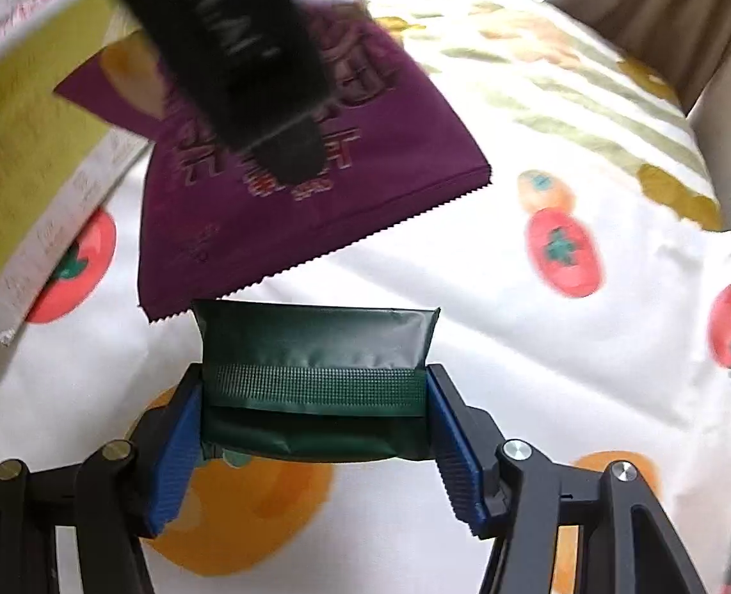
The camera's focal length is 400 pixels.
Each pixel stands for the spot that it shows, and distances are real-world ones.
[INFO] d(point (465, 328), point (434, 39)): 23.9 in
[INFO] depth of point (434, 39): 22.6 in
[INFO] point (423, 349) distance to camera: 4.4 in
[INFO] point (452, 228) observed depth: 7.9 in
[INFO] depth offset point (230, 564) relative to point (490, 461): 1.6 in
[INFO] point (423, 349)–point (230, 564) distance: 4.4 in
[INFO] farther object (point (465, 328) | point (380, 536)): Point (465, 328)
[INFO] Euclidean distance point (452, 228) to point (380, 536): 5.9 in
